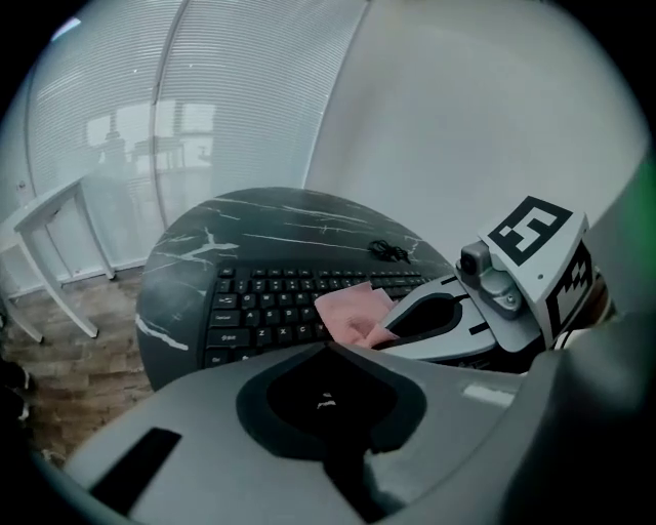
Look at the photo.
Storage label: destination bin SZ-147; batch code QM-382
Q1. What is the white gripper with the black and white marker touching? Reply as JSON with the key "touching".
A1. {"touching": "pink cloth"}

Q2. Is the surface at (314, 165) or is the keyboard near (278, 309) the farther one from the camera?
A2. the surface at (314, 165)

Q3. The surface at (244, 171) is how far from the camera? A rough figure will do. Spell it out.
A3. eighty-nine centimetres

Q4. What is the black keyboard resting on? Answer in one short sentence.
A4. The keyboard is on the dark round table with white streaks.

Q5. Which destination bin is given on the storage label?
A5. SZ-147

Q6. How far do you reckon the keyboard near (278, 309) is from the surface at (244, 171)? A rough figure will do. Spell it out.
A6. one hundred twelve centimetres

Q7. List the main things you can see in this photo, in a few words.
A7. Round table, keyboard, cloth, cable, grippers, white table, blinds

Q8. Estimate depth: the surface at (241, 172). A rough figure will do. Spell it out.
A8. eighty-eight centimetres

